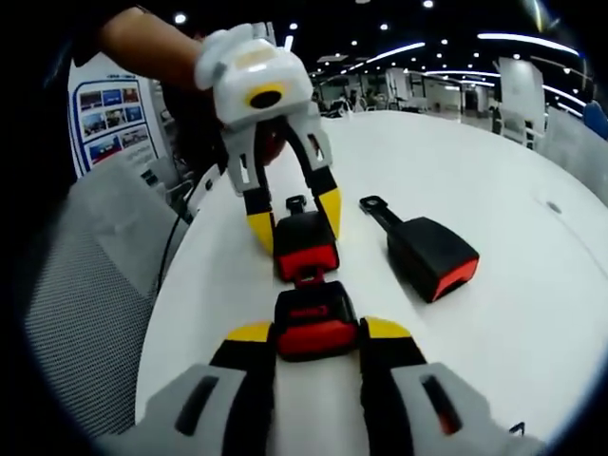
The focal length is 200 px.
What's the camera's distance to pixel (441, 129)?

23.2 inches

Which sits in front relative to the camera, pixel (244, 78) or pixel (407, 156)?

pixel (244, 78)

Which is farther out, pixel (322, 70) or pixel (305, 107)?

pixel (322, 70)

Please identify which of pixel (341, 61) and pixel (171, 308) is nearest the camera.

pixel (171, 308)

